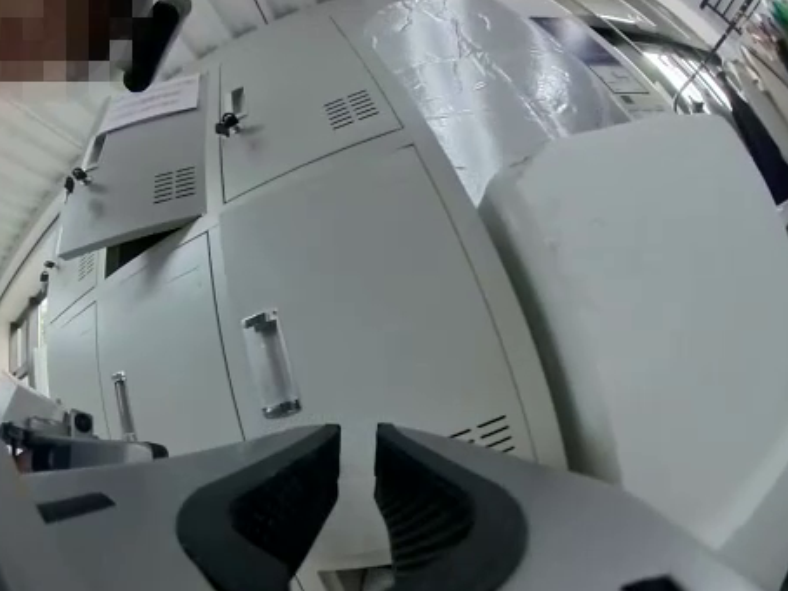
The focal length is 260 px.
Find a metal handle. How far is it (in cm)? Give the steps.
Pixel: (270, 362)
Edge pixels: (256, 312), (284, 417)
Apparent size = sqrt((284 - 256)**2 + (417 - 312)**2) = 109 px
True size ~ 11.2 cm
Distance = focal length * true size / apparent size = 260 * 11.2 / 109 = 26.7 cm
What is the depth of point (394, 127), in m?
0.305
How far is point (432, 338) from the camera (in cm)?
24.3
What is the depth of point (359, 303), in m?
0.261
